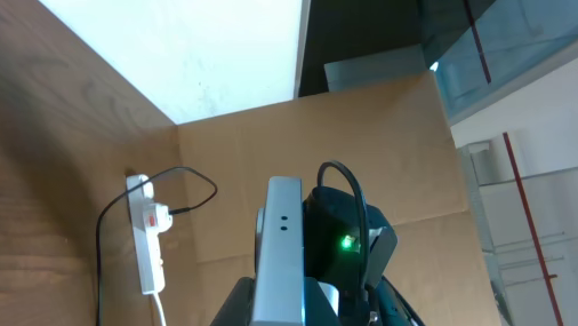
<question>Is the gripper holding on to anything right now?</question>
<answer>No, the gripper doesn't appear to be holding anything.</answer>
<question>Please identify which of the point at (211, 68) and the point at (489, 228) is nearest the camera.</question>
<answer>point at (211, 68)</answer>
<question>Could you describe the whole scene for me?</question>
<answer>A white and black gripper device with a small green light and a black cable reaches in from the bottom of the view. Beyond it are a plain tan surface and a brown wood-look surface, where a white power strip has a black cable plugged into it. A large white panel is at the top, and glass-like panels and thin reddish-brown bars are on the right.</answer>
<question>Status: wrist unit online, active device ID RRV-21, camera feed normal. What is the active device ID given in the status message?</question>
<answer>RRV-21</answer>
<question>What's the camera depth reading for the point at (157, 138), in centimetres? Number only.</question>
<answer>88</answer>
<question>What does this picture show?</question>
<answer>It shows a tilted indoor view of a white and black gripper device in front of a tan surface, with a white power strip lying nearby on a brown wood-look surface.</answer>
<question>the depth at the point at (577, 54), in centimetres? Number only.</question>
<answer>148</answer>
<question>Work out how far the spot at (279, 236) is from the camera's viewpoint. Measure in centimetres. Number only.</question>
<answer>9</answer>
